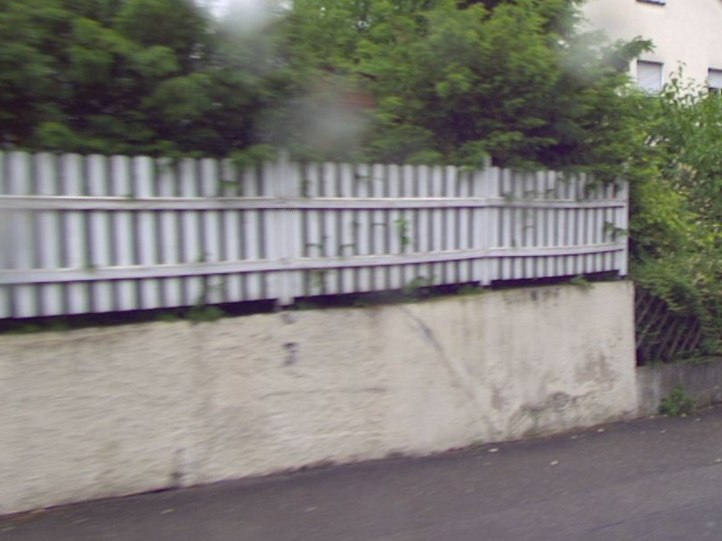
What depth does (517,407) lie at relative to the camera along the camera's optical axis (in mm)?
6951

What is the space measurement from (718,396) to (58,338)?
21.6 feet

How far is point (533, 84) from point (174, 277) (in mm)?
3654

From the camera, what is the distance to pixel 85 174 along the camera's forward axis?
16.7ft

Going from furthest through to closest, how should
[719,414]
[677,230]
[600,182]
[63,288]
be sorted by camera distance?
[677,230], [719,414], [600,182], [63,288]

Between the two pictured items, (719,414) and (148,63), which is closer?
(148,63)

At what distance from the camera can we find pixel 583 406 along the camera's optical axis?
7.44m

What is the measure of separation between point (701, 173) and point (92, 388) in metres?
7.73

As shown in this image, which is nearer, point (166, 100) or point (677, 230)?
point (166, 100)

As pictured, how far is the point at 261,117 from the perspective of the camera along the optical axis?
5.69m

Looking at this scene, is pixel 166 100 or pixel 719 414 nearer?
pixel 166 100

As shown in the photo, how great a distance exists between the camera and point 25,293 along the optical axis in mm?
4916

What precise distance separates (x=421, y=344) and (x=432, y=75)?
2104 millimetres

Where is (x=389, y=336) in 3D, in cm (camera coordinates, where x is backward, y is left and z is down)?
(-622, -21, 45)

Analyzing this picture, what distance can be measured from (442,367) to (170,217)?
221cm

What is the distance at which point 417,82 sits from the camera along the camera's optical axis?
22.9 feet

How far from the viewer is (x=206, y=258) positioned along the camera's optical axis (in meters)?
5.46

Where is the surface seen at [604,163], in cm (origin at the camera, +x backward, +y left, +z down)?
(-811, -228, -97)

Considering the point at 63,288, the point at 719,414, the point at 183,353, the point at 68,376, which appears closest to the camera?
the point at 68,376

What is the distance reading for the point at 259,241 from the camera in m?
5.68

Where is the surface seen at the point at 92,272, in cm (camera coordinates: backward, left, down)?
(-509, 149, 1)

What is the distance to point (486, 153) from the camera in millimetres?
6627

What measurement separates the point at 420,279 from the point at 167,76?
2236 millimetres
